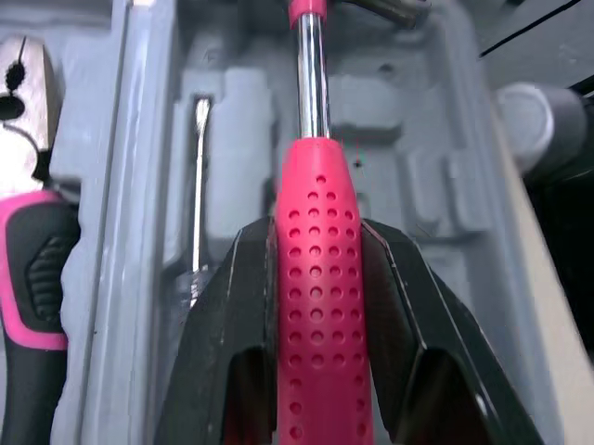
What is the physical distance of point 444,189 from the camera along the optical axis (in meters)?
0.125

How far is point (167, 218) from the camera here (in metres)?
0.110

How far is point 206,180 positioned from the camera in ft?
0.381

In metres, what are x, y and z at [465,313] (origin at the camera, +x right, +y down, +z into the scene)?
(0.029, 0.016, 0.062)

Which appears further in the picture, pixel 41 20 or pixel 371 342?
pixel 41 20

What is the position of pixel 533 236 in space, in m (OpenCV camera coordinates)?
(0.086, 0.006, 0.132)

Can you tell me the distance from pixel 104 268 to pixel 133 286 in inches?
0.40

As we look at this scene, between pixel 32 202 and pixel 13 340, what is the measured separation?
3.8 centimetres

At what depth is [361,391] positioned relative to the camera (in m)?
0.078

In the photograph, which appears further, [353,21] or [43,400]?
[353,21]

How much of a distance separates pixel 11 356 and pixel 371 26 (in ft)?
0.530

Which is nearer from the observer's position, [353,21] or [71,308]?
[71,308]

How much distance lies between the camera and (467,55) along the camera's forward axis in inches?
5.57

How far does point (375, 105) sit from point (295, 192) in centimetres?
5.8

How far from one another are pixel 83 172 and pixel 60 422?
0.226 ft

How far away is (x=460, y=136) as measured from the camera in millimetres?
130

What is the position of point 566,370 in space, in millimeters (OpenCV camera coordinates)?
(85, 47, 114)

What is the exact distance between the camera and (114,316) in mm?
99

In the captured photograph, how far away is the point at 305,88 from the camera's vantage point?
0.114m

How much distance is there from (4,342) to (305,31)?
0.422 ft

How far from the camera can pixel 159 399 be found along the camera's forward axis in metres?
0.095
